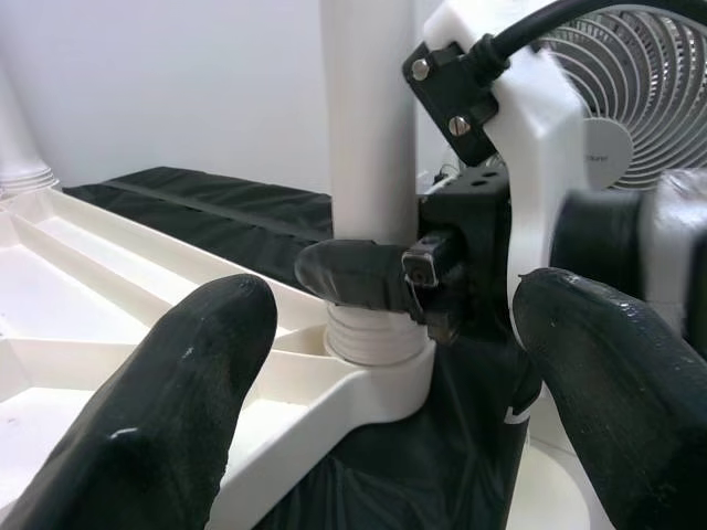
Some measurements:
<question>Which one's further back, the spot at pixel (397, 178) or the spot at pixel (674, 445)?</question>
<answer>the spot at pixel (397, 178)</answer>
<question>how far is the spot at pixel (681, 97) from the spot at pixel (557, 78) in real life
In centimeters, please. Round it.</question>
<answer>approx. 34 cm</answer>
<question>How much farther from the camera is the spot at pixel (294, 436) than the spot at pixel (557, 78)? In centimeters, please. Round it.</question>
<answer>approx. 4 cm</answer>
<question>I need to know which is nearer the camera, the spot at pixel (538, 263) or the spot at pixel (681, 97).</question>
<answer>the spot at pixel (538, 263)</answer>
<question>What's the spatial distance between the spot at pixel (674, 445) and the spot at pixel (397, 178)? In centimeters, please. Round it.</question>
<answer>approx. 13 cm</answer>
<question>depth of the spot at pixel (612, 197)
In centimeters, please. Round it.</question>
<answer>approx. 13 cm</answer>
